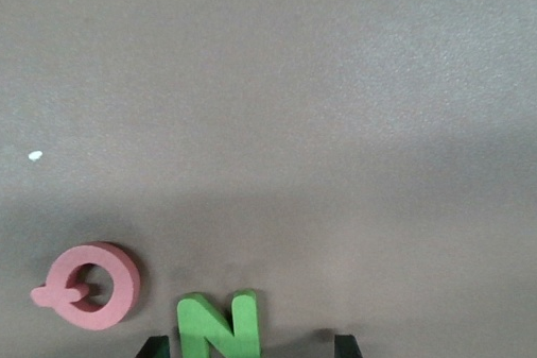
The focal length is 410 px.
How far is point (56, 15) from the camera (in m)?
0.147
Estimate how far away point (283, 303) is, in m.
0.160
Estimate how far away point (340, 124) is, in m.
0.152
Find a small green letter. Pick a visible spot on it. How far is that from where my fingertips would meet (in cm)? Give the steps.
Where the fingertips would meet: pixel (251, 352), depth ≈ 16.4 cm
Small green letter: pixel (204, 327), depth ≈ 15.2 cm
Forward = object depth − fingertip depth = 15.2 − 16.4 = -1.2 cm
Right of the fingertips ≈ -1.7 cm
Down from the fingertips ≈ -1.3 cm
Total distance = √(forward² + right² + down²) = √((-1.2)² + (-1.7)² + (-1.3)²) = 2.5 cm
